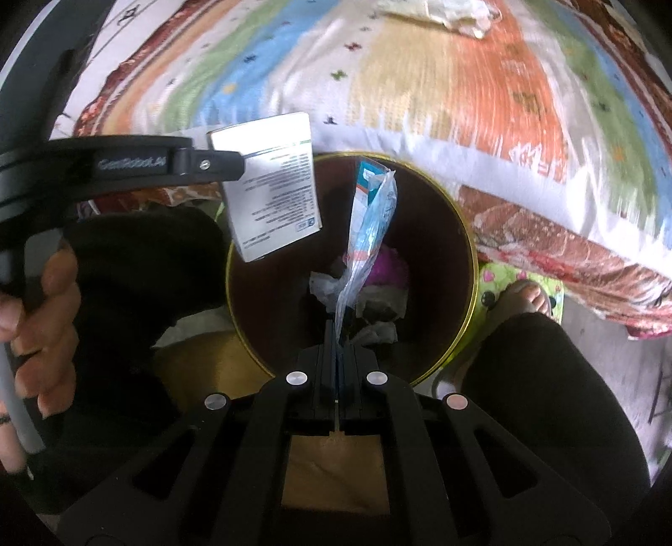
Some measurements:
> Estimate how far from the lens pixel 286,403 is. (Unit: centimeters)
roughly 6.6 cm
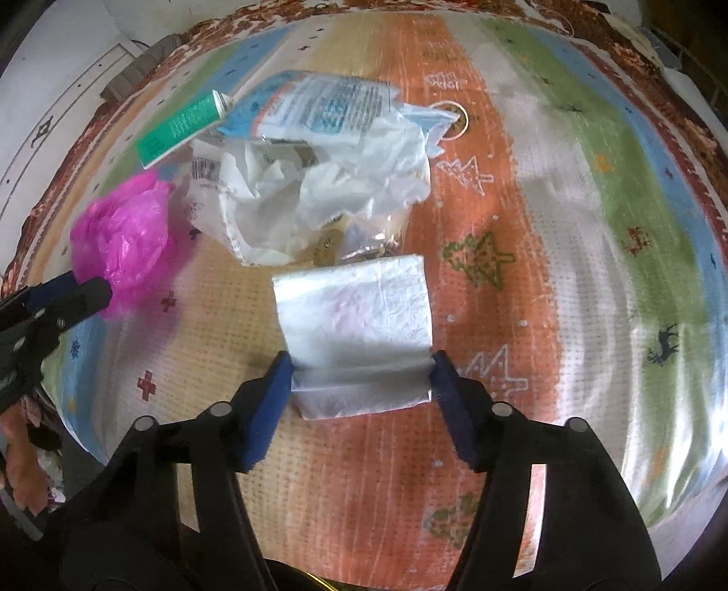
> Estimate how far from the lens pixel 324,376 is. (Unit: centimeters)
roughly 11.2 cm
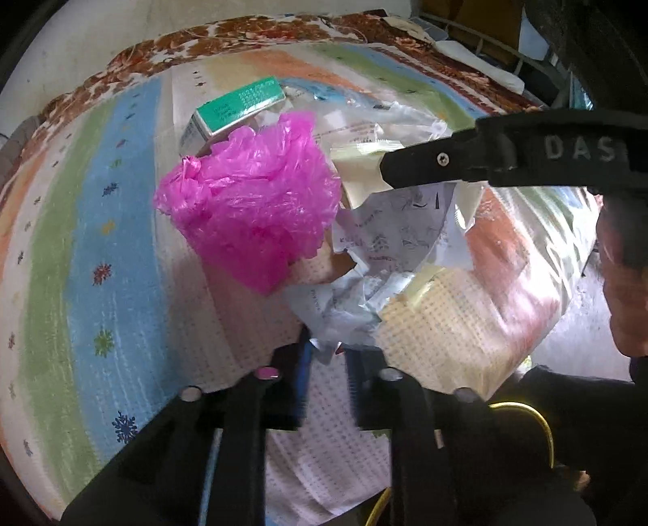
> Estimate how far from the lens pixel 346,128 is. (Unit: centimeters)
roughly 15.3 cm
